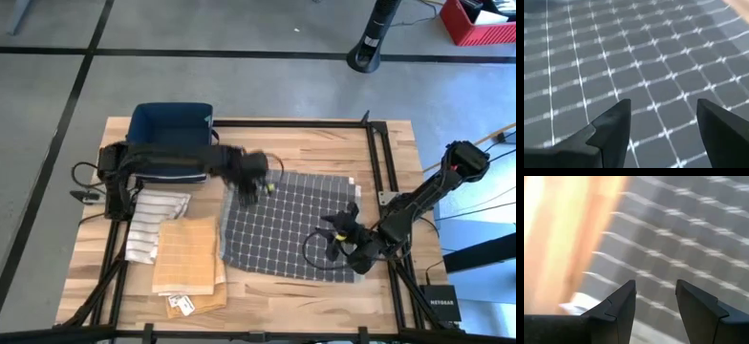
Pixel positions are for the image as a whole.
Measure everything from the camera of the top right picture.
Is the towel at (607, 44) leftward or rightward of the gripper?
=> Confirmed: left.
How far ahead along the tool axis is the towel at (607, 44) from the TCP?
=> About 166 mm along the axis.
